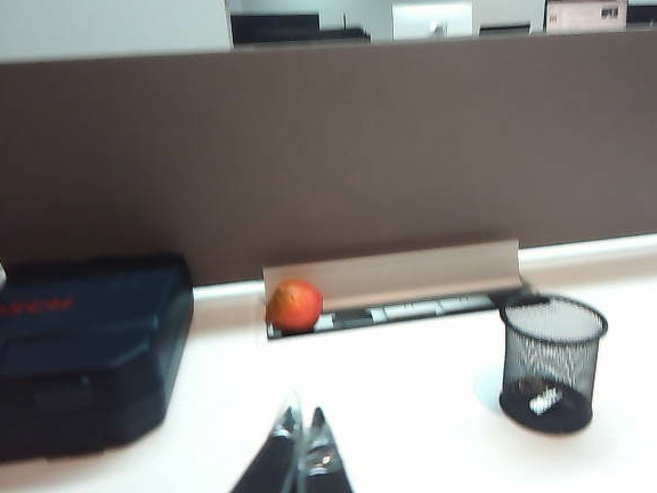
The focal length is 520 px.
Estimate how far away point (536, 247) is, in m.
0.80
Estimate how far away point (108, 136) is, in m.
0.64
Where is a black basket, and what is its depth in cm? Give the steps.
Position in the image: (540, 402)
Edges: (534, 429), (557, 296)
Apparent size = √((557 − 534)² + (429 − 296)²) = 135 px
Real size ≈ 12.4 cm
Depth = focal length × real size ÷ apparent size = 520 × 12.4 ÷ 135 = 47.8 cm
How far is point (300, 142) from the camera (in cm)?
68.3
